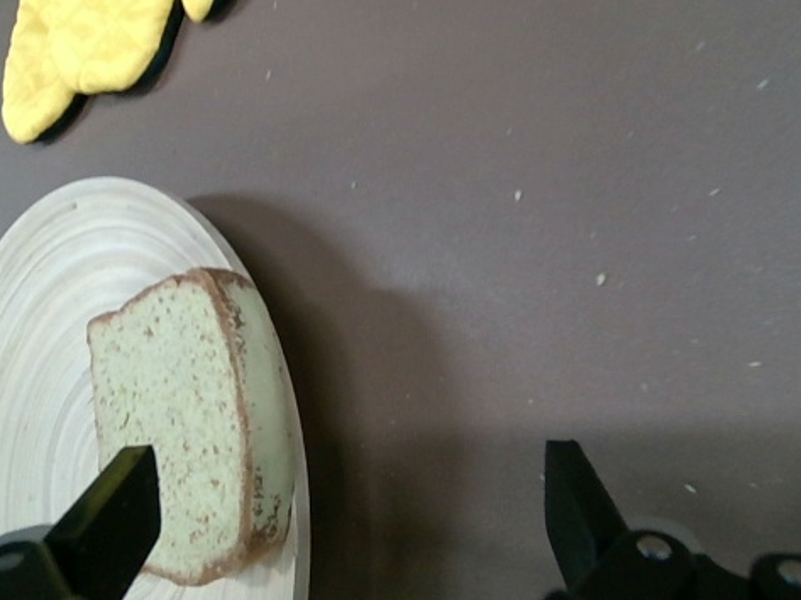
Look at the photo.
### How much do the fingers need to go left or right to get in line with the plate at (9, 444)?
Left 20.4 cm.

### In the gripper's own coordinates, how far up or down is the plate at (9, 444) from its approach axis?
Down 8.8 cm.

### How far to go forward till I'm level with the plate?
19.4 cm.

